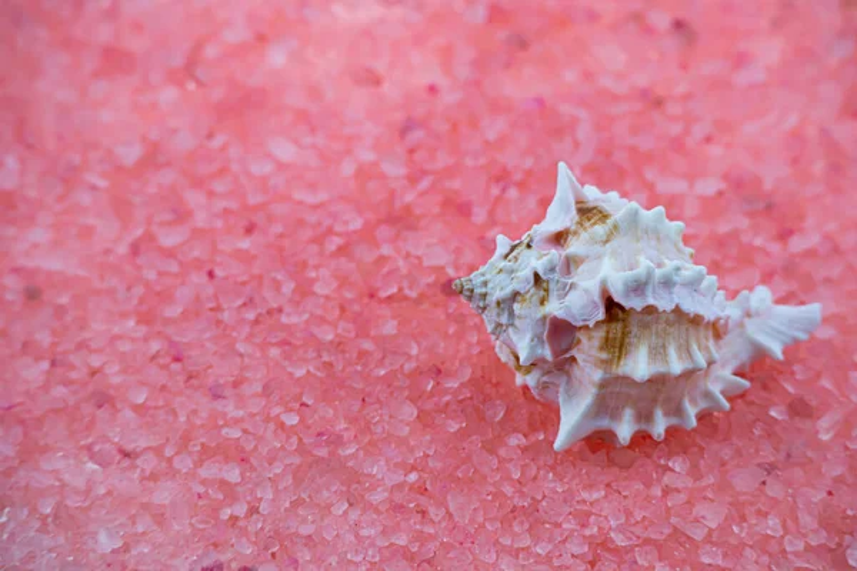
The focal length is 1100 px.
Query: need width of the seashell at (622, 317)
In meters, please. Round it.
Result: About 0.04 m
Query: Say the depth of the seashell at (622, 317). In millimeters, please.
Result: About 186 mm
